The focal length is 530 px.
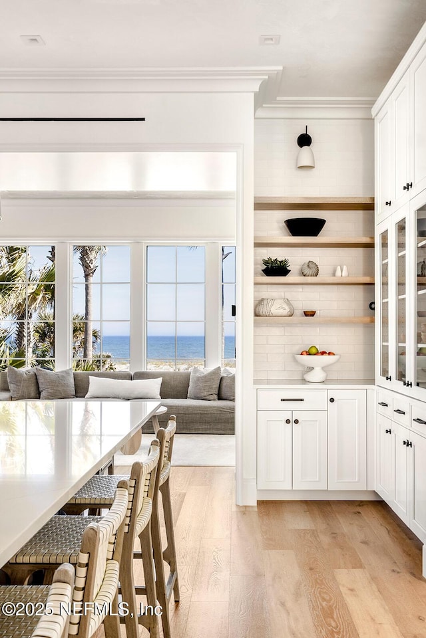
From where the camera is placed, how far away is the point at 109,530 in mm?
1096

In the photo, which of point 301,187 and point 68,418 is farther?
point 301,187

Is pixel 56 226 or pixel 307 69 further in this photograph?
pixel 56 226

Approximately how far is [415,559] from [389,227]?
2.06 meters

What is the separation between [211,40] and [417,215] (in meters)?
1.71

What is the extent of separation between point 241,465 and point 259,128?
2650mm

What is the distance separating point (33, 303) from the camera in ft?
24.4

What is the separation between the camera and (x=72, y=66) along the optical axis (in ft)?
12.1

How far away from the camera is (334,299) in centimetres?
432

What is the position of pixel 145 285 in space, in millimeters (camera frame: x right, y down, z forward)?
(-934, -465, 7352)

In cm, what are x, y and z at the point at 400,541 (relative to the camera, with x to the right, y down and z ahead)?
(111, 132, 315)

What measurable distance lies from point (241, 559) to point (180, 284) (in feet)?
16.1

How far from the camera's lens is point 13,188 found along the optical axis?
5168mm

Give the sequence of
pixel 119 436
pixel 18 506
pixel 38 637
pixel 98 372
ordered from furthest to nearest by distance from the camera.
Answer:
1. pixel 98 372
2. pixel 119 436
3. pixel 18 506
4. pixel 38 637

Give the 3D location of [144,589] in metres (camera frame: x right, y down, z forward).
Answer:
(-0.26, 1.02, 2.01)

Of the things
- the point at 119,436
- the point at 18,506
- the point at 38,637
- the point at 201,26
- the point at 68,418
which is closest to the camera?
the point at 38,637

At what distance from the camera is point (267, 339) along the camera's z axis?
432 centimetres

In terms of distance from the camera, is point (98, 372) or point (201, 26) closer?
point (201, 26)

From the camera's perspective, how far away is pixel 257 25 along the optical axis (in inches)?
127

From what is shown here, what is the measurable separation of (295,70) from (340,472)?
2893 mm

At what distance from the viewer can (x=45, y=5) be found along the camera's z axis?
9.92 ft

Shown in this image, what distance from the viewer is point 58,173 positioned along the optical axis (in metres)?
4.52

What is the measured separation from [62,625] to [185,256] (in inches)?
265
